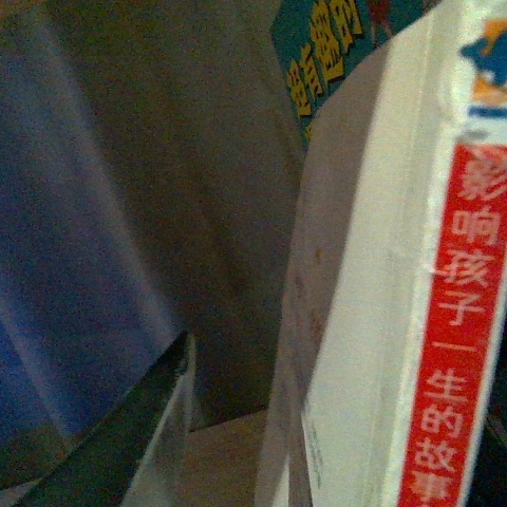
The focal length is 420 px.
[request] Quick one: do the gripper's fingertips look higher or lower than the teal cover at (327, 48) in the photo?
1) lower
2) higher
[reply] 1
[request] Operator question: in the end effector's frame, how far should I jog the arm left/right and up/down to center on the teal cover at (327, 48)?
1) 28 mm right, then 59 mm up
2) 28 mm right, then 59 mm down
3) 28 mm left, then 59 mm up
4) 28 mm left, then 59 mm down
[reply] 1
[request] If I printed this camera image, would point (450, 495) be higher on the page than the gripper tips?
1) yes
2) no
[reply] 2
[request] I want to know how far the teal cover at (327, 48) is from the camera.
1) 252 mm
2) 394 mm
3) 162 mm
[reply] 3
